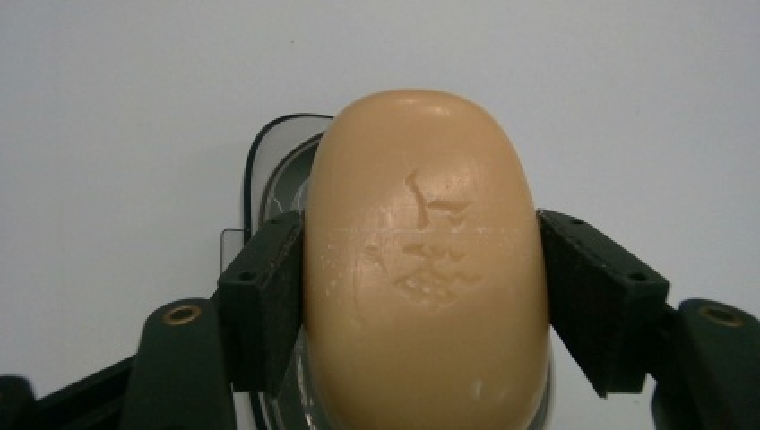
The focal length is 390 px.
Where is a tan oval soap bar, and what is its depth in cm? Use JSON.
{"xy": [425, 309], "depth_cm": 7.9}
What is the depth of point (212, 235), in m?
0.18
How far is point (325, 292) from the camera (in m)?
0.08
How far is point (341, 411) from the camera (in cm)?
7.9
